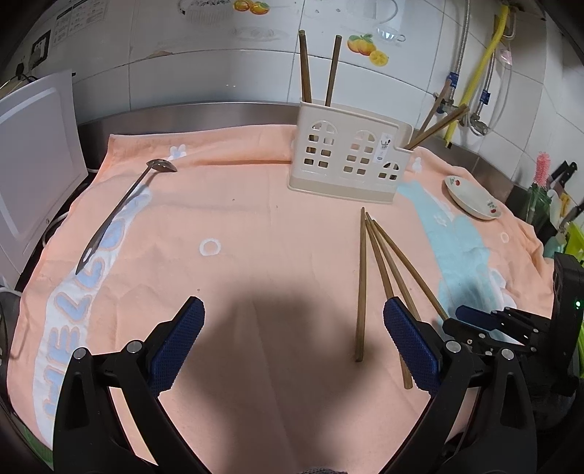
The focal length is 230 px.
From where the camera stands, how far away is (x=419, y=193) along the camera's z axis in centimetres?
44.1

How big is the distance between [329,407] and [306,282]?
0.127 metres

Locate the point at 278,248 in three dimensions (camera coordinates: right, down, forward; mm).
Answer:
(-18, 15, 259)

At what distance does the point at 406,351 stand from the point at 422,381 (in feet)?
0.061

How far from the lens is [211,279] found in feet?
0.696

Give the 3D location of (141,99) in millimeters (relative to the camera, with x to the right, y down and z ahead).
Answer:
(-306, -271, 308)

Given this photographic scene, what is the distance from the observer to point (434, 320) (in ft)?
0.685

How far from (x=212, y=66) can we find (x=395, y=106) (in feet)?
1.317

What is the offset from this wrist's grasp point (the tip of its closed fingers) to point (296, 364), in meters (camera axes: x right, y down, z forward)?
(0.002, 0.072, 0.034)

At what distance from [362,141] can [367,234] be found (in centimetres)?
13.4

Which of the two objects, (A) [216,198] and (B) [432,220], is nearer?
(A) [216,198]

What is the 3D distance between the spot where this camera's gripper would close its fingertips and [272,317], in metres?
0.077

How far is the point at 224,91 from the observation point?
350 millimetres

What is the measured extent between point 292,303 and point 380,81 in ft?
1.545

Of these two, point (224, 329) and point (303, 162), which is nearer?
point (224, 329)

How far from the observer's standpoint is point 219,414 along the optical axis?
0.122 metres

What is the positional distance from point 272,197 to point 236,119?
0.181 m

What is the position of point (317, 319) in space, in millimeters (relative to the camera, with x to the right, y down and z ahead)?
(22, 78, 199)

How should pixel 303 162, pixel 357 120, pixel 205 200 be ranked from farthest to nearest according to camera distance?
pixel 303 162 → pixel 205 200 → pixel 357 120

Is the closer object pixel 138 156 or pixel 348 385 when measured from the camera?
pixel 348 385

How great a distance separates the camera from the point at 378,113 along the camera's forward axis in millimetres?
431

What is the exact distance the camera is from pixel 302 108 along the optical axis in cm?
27.2

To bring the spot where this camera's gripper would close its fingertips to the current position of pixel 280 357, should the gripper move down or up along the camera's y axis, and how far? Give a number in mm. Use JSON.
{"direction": "down", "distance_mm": 66}

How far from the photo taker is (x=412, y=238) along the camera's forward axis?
1.032 feet

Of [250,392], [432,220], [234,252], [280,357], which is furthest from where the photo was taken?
[432,220]

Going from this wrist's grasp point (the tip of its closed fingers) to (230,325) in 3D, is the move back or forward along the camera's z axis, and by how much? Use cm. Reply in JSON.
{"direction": "forward", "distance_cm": 5.0}

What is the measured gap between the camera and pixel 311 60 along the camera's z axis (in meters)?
0.335
